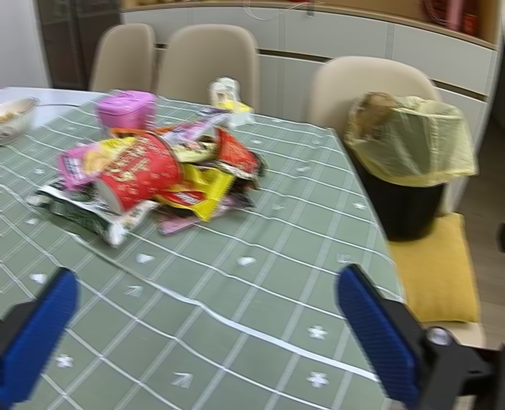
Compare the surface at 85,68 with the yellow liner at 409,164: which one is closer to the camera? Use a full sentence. Weighing the surface at 85,68 against the yellow liner at 409,164 for camera distance, the nearer is the yellow liner at 409,164.
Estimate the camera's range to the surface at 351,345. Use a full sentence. The distance from the camera to the surface at 351,345 is 10.3 inches.
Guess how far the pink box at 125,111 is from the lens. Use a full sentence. The pink box at 125,111 appears at a camera distance of 17.2 inches.
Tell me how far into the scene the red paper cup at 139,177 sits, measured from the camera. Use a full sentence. The distance between the lens and the red paper cup at 139,177 is 13.0 inches.
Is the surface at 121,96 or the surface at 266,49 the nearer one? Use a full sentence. From the camera's viewpoint, the closer of the surface at 121,96 and the surface at 266,49 is the surface at 121,96.
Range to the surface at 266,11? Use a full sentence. Measured from the camera, the surface at 266,11 is 42.9 inches away.
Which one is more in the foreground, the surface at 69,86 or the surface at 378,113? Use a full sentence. The nearer to the camera, of the surface at 69,86 and the surface at 378,113, is the surface at 378,113.
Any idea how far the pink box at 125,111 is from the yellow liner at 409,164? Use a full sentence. distance from the pink box at 125,111 to the yellow liner at 409,164 is roughly 19.4 inches
